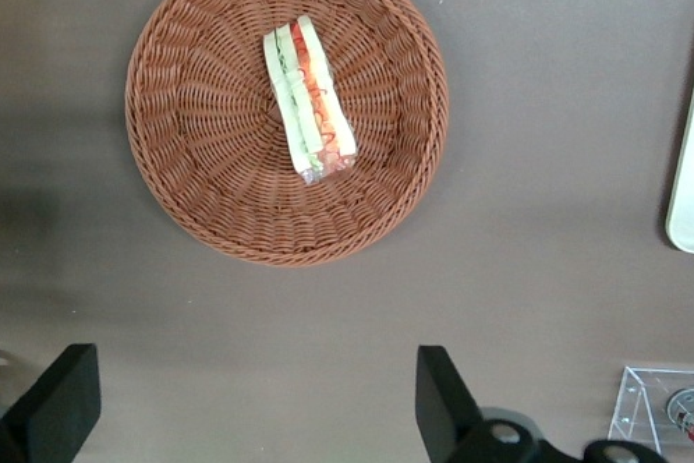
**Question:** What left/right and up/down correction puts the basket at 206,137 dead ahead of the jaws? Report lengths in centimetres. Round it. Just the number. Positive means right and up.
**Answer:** -8, 3

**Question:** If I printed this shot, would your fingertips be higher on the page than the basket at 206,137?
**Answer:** no

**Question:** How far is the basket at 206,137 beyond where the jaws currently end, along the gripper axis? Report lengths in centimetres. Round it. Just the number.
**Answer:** 39

